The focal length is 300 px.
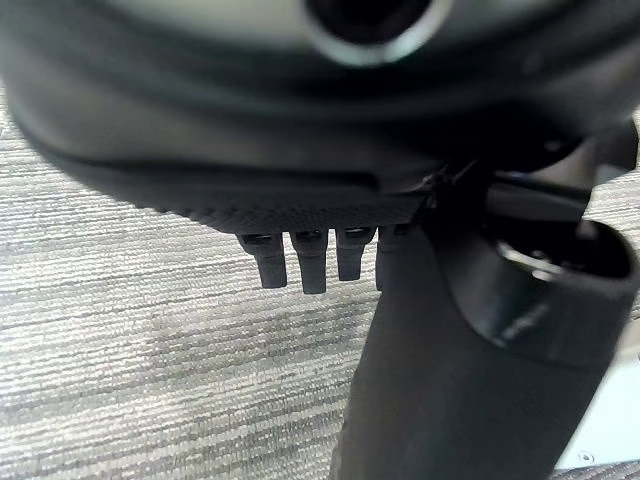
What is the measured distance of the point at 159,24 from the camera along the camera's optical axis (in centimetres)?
4.0

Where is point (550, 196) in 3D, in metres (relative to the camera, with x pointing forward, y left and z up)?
(0.059, -0.042, 0.011)

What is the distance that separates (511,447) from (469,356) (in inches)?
0.86

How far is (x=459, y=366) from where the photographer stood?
0.060 metres

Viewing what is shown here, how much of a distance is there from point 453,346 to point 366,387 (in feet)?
0.121

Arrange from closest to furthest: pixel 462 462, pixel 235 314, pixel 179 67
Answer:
pixel 179 67 → pixel 462 462 → pixel 235 314

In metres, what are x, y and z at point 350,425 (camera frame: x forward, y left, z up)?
(0.097, -0.005, -0.055)

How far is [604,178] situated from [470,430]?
0.058 m

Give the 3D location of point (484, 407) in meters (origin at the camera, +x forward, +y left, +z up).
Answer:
(0.060, -0.030, -0.031)

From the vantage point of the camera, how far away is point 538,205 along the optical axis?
6.0 cm

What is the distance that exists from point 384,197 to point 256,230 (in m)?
0.039

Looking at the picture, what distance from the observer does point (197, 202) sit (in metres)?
0.069

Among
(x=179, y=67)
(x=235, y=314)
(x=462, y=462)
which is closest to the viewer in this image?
(x=179, y=67)

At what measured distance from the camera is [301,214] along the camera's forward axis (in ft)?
0.256

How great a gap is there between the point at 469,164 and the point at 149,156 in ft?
0.201

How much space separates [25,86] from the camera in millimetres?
46

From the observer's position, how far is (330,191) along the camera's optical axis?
6.7cm

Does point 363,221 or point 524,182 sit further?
point 363,221

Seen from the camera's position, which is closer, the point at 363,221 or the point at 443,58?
the point at 443,58

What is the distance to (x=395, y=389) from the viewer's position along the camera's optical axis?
7.4 centimetres

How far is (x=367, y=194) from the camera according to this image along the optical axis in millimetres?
69
